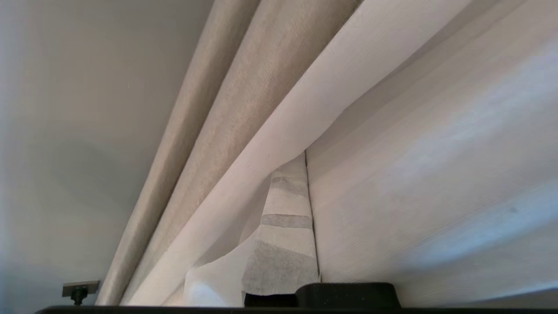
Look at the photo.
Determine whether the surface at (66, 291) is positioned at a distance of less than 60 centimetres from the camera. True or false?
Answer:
False.
